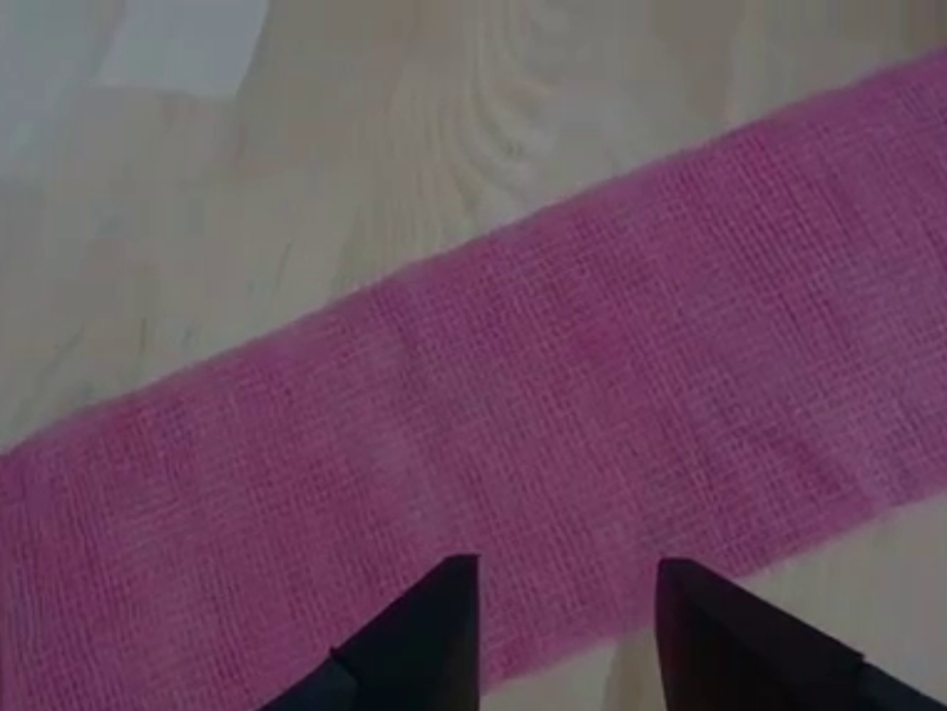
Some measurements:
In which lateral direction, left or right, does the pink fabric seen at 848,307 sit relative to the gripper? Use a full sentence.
To reach the pink fabric seen at 848,307, the hand has to go right.
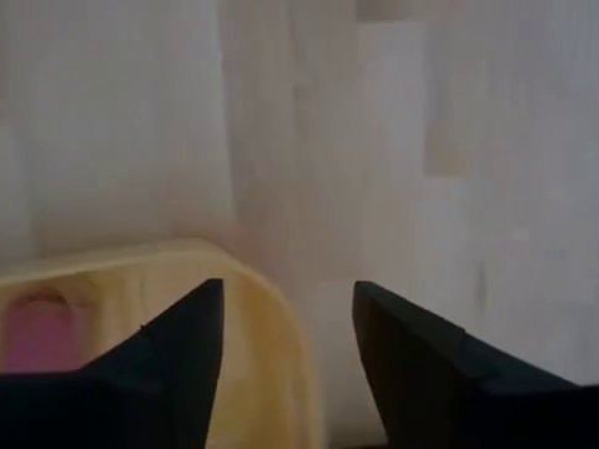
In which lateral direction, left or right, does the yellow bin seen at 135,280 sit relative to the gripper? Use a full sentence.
To reach the yellow bin seen at 135,280, the hand has to go left.
